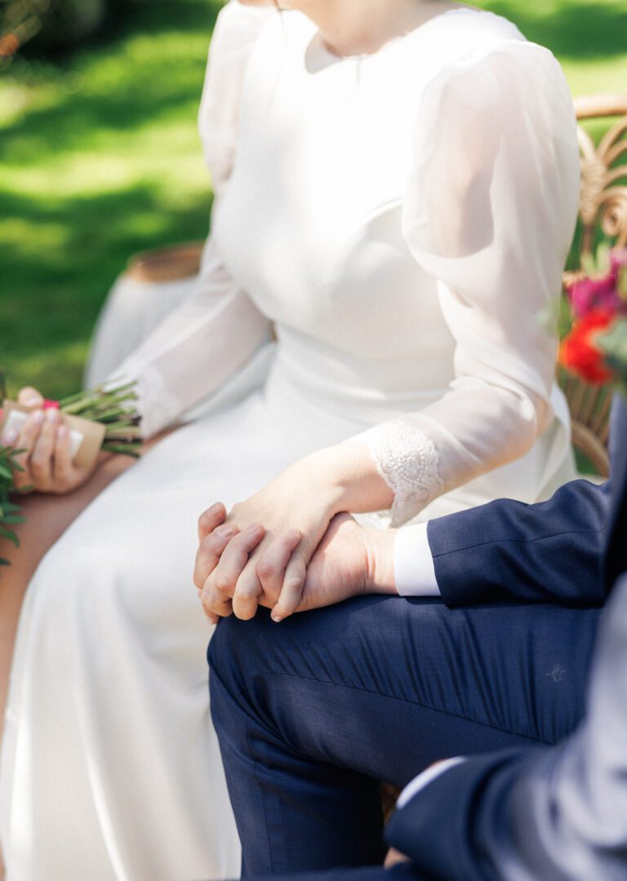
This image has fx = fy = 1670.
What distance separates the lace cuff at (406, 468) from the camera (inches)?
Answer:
59.8 inches
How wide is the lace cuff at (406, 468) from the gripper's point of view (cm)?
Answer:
5.6 centimeters
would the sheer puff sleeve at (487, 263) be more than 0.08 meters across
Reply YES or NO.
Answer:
YES
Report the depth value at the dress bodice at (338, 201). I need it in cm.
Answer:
159.6 centimeters
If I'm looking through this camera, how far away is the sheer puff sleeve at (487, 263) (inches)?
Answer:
59.7 inches
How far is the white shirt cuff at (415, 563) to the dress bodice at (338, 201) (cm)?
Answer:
38.3 centimeters
